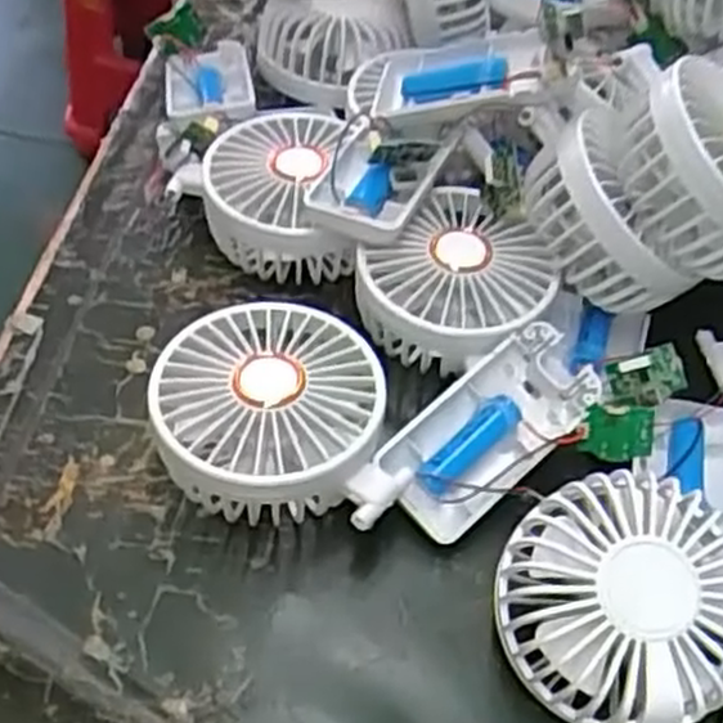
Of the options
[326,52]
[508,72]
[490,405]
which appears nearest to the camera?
[490,405]

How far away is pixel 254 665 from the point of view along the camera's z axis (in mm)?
335

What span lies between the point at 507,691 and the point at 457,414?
0.107 meters

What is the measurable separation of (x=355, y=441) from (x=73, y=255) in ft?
0.641

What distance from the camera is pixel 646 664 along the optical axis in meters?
0.301

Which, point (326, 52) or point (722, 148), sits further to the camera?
point (326, 52)

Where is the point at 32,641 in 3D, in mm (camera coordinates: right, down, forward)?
(-112, 96, 332)

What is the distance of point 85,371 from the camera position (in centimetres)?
42.1

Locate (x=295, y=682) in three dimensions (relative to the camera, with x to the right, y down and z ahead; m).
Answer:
(-0.023, 0.111, 0.331)

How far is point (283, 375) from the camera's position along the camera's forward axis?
0.370 metres

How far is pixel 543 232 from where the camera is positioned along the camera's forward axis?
412 millimetres

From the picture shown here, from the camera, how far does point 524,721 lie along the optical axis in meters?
0.328

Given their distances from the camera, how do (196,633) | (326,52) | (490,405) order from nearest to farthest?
(196,633)
(490,405)
(326,52)

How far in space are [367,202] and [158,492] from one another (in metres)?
0.152

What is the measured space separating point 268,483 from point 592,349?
0.549 ft

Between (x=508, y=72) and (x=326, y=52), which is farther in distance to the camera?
(x=326, y=52)

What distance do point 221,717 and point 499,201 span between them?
0.797 feet

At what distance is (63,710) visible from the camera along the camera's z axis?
1.047 ft

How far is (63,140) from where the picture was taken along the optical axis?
5.700 ft

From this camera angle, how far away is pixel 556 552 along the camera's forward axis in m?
0.319

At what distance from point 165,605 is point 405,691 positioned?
0.092m

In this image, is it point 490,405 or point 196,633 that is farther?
point 490,405

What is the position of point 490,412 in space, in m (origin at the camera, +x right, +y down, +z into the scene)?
(0.051, 0.020, 0.377)
